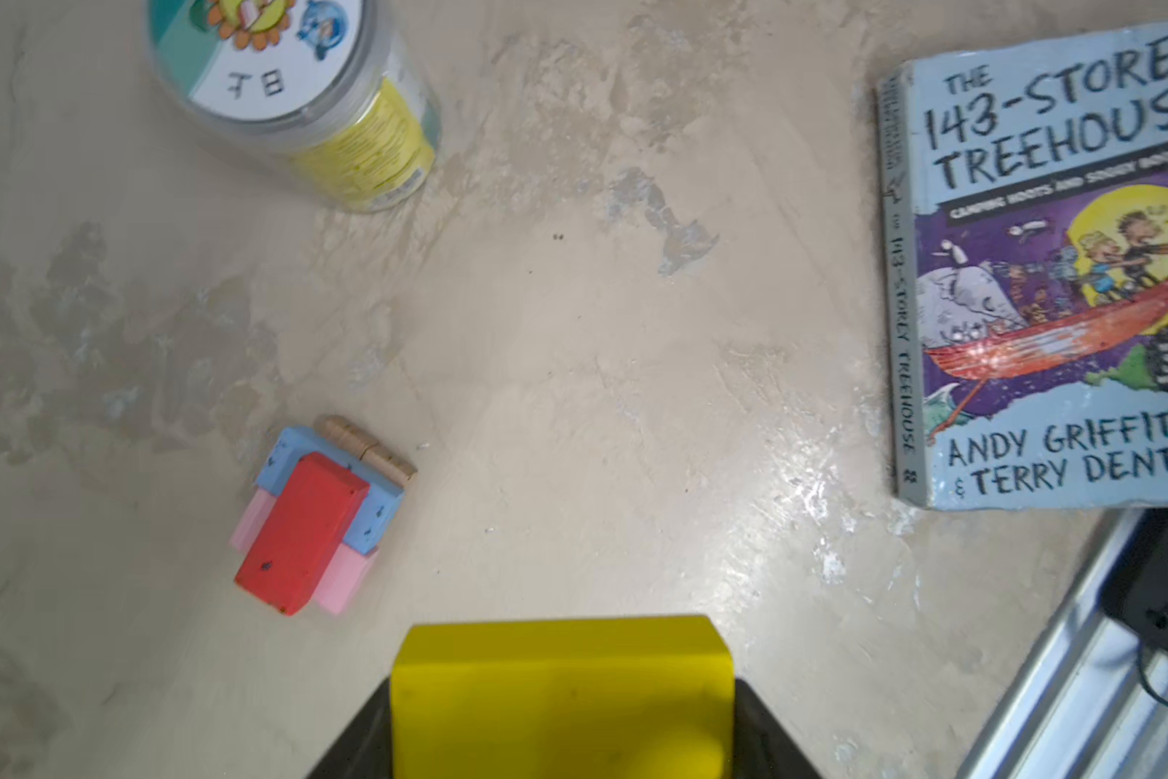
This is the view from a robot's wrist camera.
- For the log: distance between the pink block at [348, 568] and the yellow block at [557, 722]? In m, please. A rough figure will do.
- 0.17 meters.
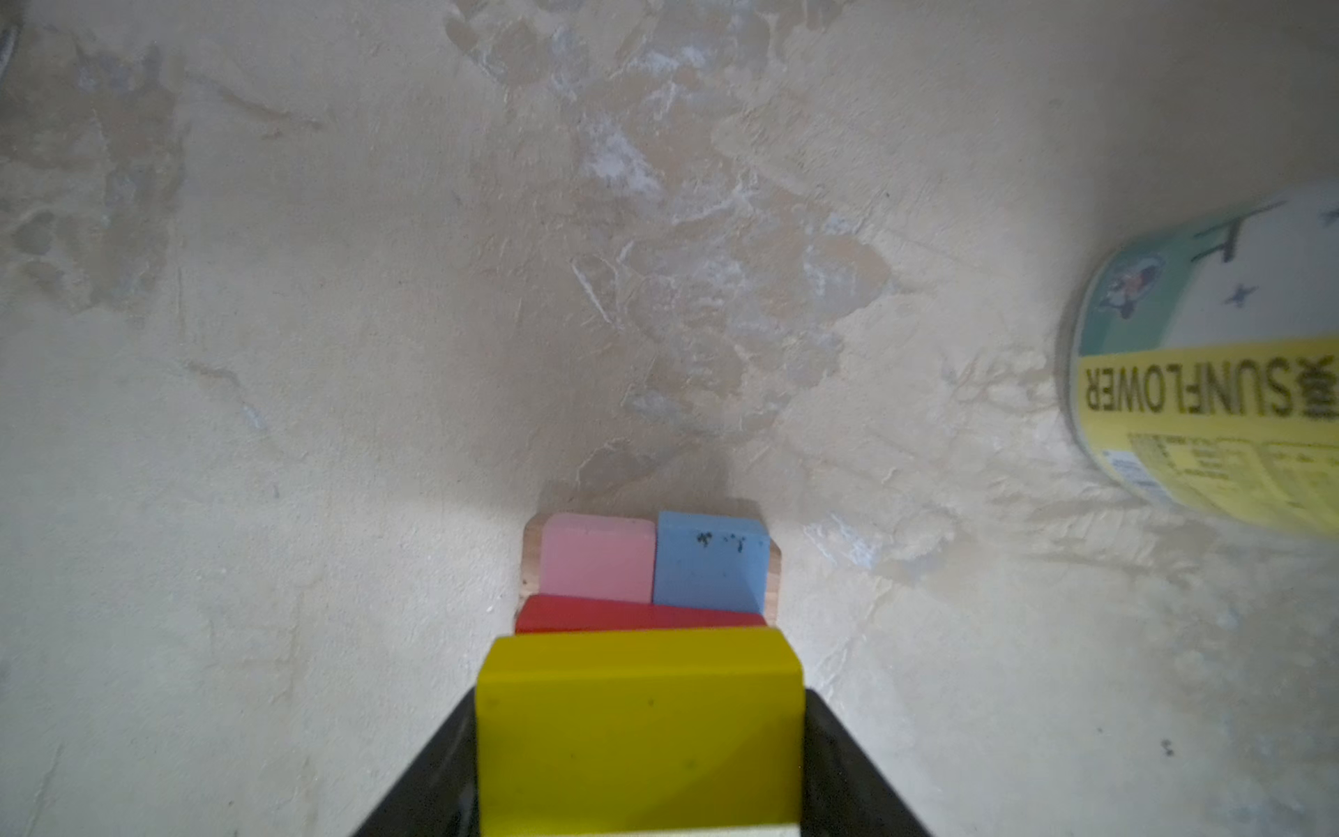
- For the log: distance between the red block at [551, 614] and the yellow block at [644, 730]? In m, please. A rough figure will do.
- 0.03 meters.
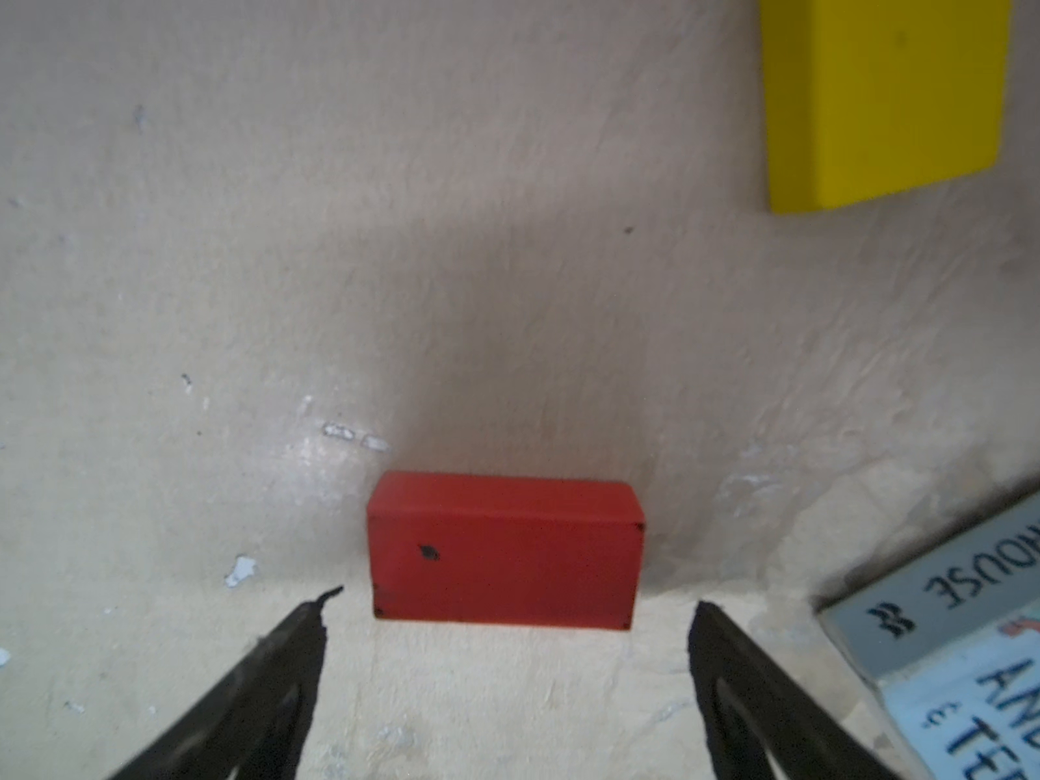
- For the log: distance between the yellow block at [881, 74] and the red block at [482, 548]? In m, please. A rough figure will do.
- 0.11 meters.
